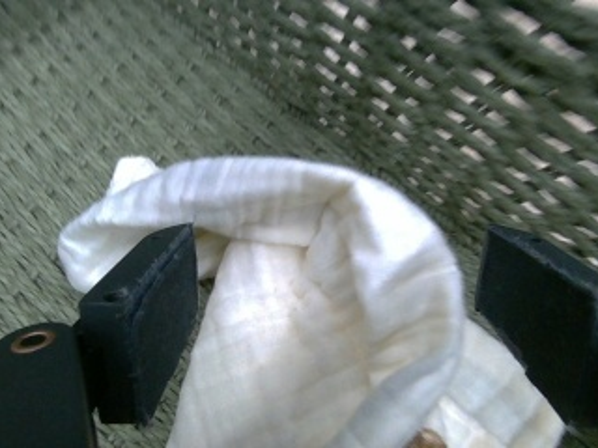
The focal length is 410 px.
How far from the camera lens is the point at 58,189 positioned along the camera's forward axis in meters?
0.189

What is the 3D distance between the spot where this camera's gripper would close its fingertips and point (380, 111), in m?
0.069

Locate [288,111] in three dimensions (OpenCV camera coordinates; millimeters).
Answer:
(-5, -56, 201)

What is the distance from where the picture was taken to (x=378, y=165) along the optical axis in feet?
0.610

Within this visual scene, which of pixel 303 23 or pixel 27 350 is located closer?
pixel 27 350

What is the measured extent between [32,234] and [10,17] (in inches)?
4.95

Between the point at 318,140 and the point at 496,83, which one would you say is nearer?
the point at 496,83

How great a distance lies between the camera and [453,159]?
0.145 meters

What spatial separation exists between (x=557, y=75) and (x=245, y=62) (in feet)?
0.477

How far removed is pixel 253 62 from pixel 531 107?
0.433ft

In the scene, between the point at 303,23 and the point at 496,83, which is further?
the point at 303,23

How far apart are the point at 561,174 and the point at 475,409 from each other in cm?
8.9

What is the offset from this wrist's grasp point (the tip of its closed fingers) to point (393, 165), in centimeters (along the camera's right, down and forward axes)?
(3.1, -3.3, 6.4)

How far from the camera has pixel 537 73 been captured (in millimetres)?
98

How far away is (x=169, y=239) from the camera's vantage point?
0.089 m

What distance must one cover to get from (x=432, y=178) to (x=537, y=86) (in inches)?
2.53

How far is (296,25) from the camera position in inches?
6.00

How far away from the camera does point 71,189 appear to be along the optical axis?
0.189 meters

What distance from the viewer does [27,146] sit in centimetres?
19.6

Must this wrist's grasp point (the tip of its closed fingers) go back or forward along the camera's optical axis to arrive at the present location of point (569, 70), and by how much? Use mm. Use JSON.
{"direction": "back", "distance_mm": 22}

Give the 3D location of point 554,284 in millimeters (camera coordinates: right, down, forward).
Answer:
(47, 11, 74)

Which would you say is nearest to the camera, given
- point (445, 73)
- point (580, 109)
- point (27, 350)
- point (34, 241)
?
point (27, 350)

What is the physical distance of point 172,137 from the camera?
197 mm

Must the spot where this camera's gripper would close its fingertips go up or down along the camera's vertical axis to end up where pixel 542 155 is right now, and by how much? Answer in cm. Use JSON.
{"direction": "up", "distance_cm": 2.7}

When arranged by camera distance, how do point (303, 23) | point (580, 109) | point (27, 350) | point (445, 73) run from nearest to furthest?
point (27, 350), point (580, 109), point (445, 73), point (303, 23)

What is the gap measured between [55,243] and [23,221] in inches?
0.77

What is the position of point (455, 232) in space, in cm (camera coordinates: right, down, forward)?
(6.9, 0.4, 17.7)
